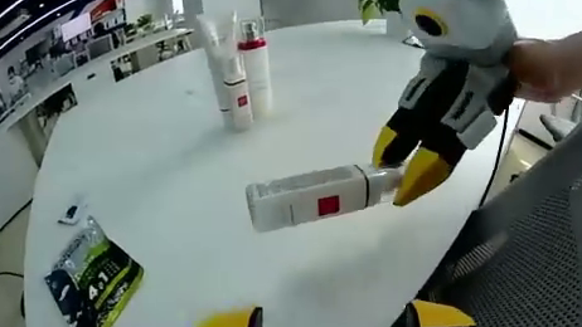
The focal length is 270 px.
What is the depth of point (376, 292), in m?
0.201
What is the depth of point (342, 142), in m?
0.359
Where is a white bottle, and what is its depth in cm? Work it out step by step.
Position in the image: (315, 195)
Opposite edges: (321, 170), (331, 215)
Apparent size = √((331 - 321)² + (215 - 170)²) = 46 px
Actual size ≈ 3.3 cm
Depth = focal length · actual size / apparent size = 270 · 3.3 / 46 = 19.4 cm
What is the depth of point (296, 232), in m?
0.248
